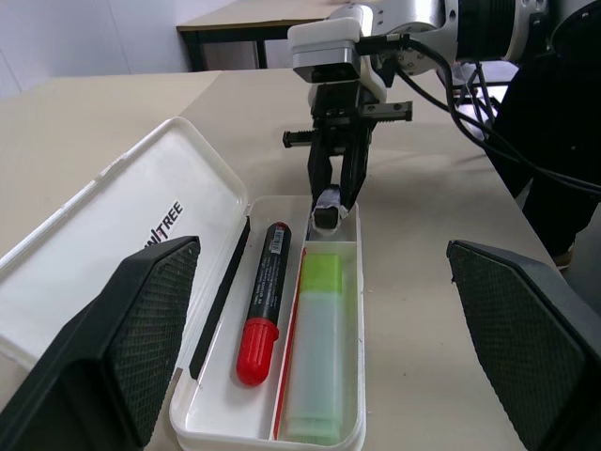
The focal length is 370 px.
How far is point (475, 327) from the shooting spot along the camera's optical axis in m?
0.088

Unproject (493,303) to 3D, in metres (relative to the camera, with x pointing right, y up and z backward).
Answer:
(0.042, -0.017, -0.080)

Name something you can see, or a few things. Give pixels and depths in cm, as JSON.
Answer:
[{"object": "red marker", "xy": [264, 301], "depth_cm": 22.4}]

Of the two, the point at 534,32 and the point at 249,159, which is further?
the point at 249,159

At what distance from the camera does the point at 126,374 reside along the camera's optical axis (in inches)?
2.43

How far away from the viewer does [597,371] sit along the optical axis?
55 mm

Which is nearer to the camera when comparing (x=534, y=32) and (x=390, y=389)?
(x=390, y=389)

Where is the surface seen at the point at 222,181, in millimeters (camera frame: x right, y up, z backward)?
(-61, 35, -290)

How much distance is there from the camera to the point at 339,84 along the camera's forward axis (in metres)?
0.267

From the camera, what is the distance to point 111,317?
61mm

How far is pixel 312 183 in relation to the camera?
0.894 ft

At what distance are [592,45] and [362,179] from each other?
206 mm

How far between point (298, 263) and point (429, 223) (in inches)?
4.37

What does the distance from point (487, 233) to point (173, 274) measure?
26.0cm

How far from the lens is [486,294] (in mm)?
82

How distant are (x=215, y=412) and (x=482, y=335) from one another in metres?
0.142

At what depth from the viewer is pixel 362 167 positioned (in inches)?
10.63

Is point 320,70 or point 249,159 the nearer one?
point 320,70
